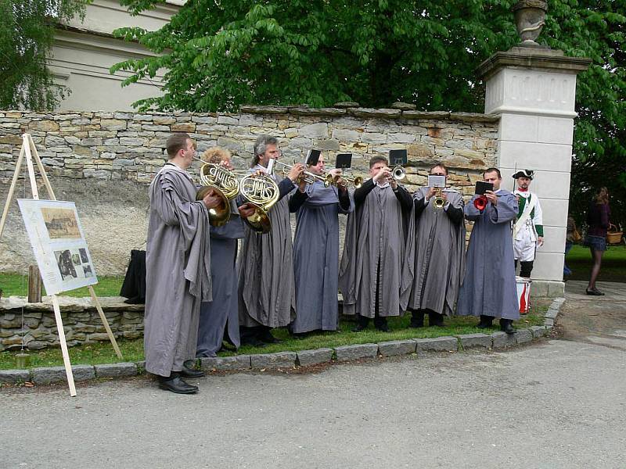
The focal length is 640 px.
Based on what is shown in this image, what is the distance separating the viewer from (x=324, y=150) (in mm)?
9375

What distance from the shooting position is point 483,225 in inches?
284

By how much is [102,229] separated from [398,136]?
4.51 m

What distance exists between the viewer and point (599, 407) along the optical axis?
192 inches

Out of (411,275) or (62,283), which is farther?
(411,275)

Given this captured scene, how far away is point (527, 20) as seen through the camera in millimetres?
9727

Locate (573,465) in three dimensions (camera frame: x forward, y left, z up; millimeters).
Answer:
(3783, -1537, -1366)

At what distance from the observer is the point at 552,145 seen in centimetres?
957

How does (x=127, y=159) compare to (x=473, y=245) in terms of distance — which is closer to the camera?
(x=473, y=245)

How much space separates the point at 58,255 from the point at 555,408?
4.03 metres

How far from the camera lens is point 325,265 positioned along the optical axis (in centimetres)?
669

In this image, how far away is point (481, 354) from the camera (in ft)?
21.4

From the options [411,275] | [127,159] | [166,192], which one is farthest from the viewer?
[127,159]

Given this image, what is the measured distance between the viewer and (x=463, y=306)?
720 cm

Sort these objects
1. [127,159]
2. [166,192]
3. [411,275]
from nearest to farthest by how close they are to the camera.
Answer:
[166,192] < [411,275] < [127,159]

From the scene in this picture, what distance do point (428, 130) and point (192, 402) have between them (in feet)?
20.0

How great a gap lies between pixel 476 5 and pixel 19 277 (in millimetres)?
8063

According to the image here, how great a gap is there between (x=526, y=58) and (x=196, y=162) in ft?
16.4

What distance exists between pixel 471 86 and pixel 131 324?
28.0ft

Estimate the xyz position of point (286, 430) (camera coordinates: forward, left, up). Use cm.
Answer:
(423, 17, -130)

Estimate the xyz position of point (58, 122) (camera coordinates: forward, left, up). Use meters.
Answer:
(9.15, 3.64, 1.60)

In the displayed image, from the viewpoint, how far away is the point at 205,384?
5.26 m

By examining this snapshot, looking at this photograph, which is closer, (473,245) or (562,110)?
(473,245)
